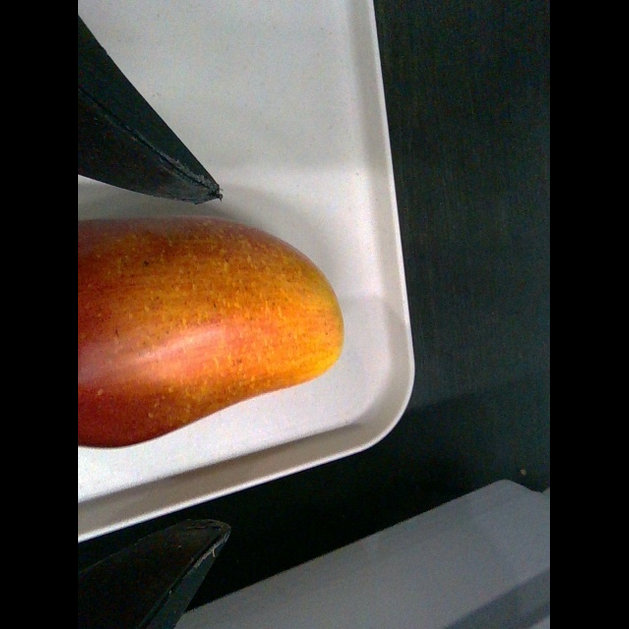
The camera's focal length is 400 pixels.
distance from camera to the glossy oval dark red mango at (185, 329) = 9.9 cm
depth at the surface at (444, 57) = 20.4 cm
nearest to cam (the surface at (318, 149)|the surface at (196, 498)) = The surface at (196, 498)
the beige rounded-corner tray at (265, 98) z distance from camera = 16.5 cm
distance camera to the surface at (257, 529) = 16.5 cm
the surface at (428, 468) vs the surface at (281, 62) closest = The surface at (281, 62)
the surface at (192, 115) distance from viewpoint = 15.4 cm
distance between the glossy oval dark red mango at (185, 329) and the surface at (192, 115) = 10.1 cm
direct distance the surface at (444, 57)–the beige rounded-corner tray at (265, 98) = 10.6 cm
